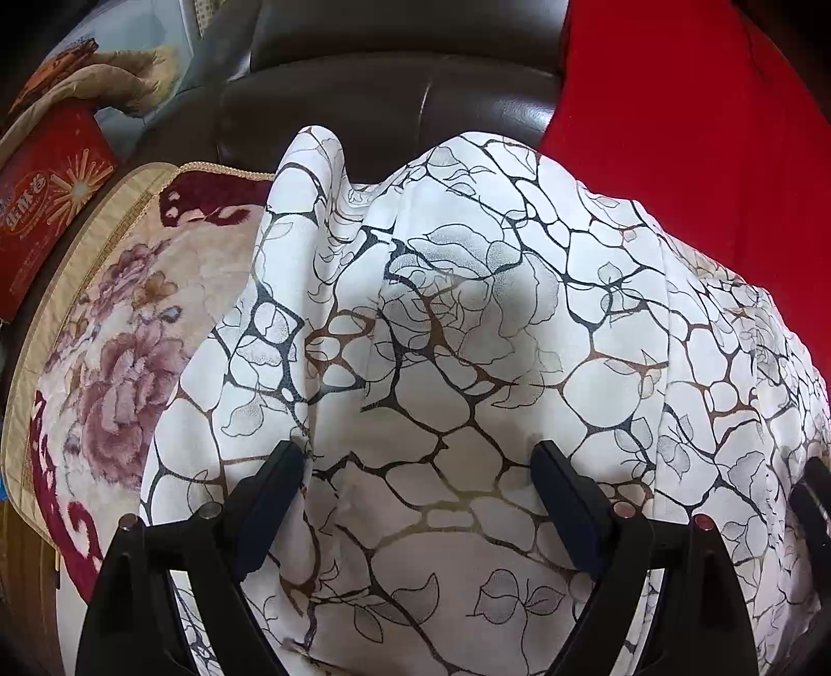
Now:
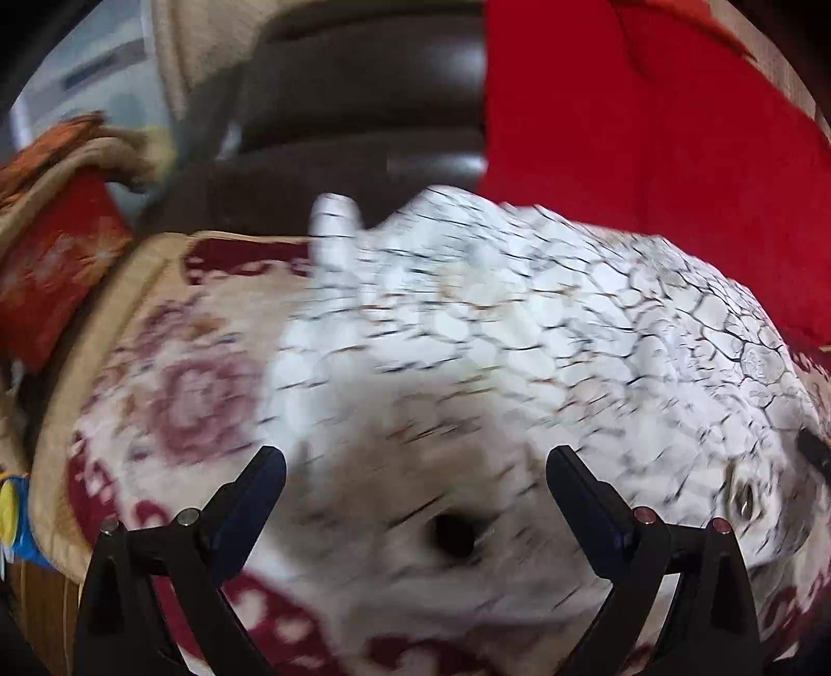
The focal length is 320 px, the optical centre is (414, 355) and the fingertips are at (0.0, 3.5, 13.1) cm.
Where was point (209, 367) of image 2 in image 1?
[145, 352]
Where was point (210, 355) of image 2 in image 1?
[149, 334]
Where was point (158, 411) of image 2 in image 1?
[94, 397]
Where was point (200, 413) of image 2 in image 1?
[127, 417]
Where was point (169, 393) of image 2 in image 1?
[107, 375]
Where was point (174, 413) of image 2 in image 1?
[106, 406]
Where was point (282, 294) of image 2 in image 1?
[243, 258]
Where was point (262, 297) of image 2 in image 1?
[222, 259]
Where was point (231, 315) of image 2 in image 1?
[182, 281]
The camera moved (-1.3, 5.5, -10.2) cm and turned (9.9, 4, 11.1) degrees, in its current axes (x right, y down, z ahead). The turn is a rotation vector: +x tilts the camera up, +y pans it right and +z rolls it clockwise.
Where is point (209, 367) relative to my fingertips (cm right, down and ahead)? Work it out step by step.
Same point in image 1: (145, 352)
Lens distortion: too large to triangulate
Depth by eye ≈ 25.8 cm
Right of the camera ≈ -19.5 cm
Down from the camera ≈ 1.2 cm
From the fingertips = (right, down, depth) − fingertips = (-19.5, 1.2, 25.8) − (0.0, 3.5, 13.1) = (-19.5, -2.3, 12.7) cm
Between the fingers? no
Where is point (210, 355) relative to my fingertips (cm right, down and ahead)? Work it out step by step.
Same point in image 1: (149, 334)
Lens distortion: too large to triangulate
Depth by eye ≈ 26.7 cm
Right of the camera ≈ -20.0 cm
Down from the camera ≈ 0.0 cm
From the fingertips = (right, down, depth) − fingertips = (-20.0, 0.0, 26.7) − (0.0, 3.5, 13.1) = (-20.0, -3.5, 13.6) cm
Between the fingers? no
